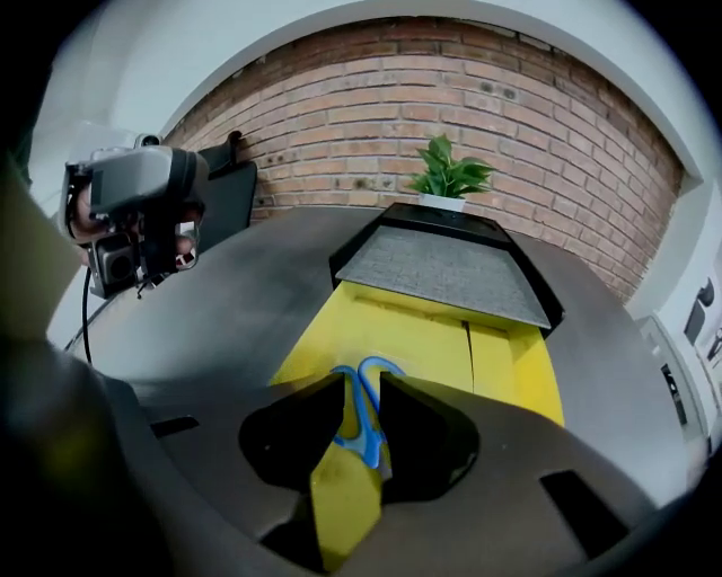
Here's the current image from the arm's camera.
**Locate a yellow box with one point.**
(423,339)

**Quick one: depth of the spot at (246,347)?**
approximately 16.0 centimetres

